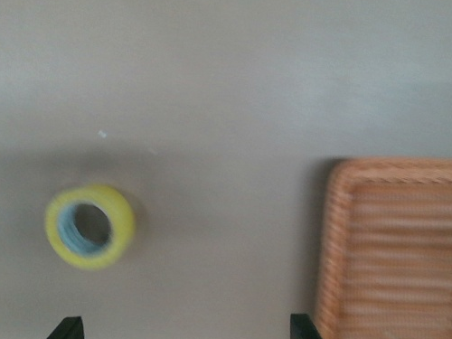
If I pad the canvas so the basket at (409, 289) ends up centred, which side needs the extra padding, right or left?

right

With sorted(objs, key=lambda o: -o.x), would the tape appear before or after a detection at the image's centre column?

after

